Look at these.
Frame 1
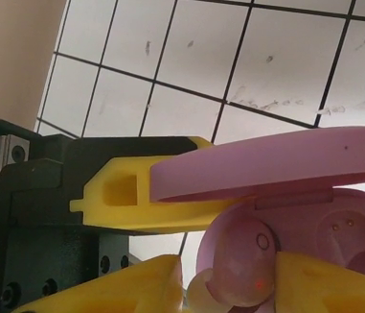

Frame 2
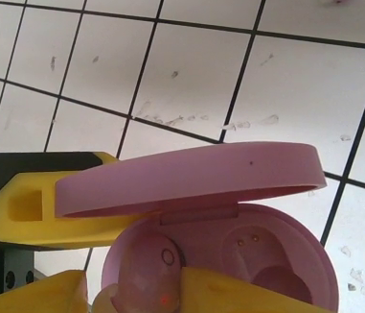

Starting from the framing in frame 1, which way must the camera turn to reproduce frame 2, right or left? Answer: Right.
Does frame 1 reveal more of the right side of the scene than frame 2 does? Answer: No.
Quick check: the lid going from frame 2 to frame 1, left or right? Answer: Right.
